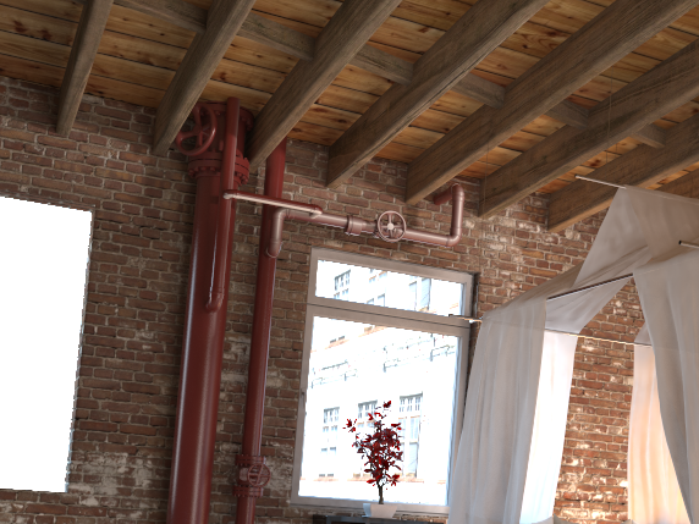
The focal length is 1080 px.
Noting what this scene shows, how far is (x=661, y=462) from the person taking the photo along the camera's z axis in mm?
6682

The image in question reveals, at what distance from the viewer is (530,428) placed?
558 centimetres

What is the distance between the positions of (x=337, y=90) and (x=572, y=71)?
1.60 metres

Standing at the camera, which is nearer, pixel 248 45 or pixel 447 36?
pixel 447 36

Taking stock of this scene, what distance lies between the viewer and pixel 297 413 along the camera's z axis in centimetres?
737

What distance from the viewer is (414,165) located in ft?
25.5

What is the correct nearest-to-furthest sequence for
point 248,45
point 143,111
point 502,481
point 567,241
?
point 502,481 < point 248,45 < point 143,111 < point 567,241

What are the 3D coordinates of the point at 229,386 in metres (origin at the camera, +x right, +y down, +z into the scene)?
(-0.79, 0.82, 7.17)

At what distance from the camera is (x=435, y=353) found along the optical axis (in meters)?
7.82

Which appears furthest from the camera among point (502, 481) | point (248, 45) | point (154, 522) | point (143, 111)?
point (143, 111)

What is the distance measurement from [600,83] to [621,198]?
109cm

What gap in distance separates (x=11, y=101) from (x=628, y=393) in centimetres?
480

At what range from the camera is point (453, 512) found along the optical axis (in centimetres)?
615

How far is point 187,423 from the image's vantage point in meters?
6.75

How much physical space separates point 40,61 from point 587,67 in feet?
10.6

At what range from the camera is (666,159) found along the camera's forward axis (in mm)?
6878

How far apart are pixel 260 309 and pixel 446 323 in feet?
4.93

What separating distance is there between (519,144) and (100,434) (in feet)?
10.9

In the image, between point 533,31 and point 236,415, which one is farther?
point 236,415

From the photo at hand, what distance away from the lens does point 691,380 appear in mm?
4467

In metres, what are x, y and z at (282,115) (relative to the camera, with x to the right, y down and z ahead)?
(-0.39, -0.85, 6.65)

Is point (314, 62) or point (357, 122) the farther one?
point (357, 122)

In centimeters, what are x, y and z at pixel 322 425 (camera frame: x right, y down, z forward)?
(-19, 113, 743)
